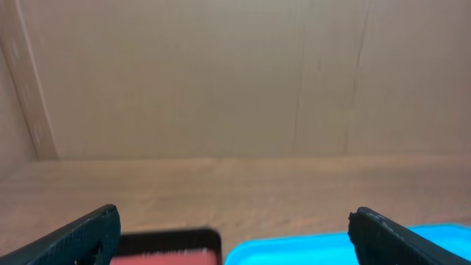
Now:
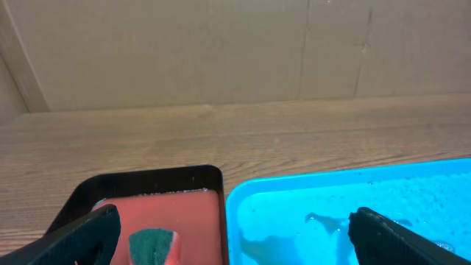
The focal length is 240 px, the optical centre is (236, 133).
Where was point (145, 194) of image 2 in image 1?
[147, 253]
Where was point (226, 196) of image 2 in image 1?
[224, 259]
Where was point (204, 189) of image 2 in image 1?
[204, 249]
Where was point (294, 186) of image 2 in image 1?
[287, 250]
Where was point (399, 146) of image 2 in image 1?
[387, 209]
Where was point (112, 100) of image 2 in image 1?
[118, 151]
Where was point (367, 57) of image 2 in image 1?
[355, 119]
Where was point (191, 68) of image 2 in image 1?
[194, 124]
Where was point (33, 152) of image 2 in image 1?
[40, 204]
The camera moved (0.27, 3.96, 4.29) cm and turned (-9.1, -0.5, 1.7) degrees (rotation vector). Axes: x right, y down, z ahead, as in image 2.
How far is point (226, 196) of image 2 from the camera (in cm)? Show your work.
Match in image 1: (224, 259)
Lens distortion: small
Without the rotation = (224, 259) rotated by (9.1, 0.5, -1.7) degrees = (230, 214)
Shift in y = 214 - 196 = 18 px
Pixels from centre = 214 - 133 = 81 px
Depth = (focal length × move down - pixels from centre × move ahead) / shift = (240 × 3.96 - 81 × 4.29) / 18 = (950.4 - 347.49) / 18 = 602.91 / 18 = 33.5 cm
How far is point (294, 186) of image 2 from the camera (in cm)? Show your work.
Match in image 1: (287, 250)
Lens distortion: small
Without the rotation = (287, 250) rotated by (9.1, 0.5, -1.7) degrees = (289, 205)
Shift in y = 205 - 186 = 19 px
Pixels from centre = 205 - 133 = 72 px
Depth = (focal length × move down - pixels from centre × move ahead) / shift = (240 × 3.96 - 72 × 4.29) / 19 = (950.4 - 308.88) / 19 = 641.52 / 19 = 33.8 cm
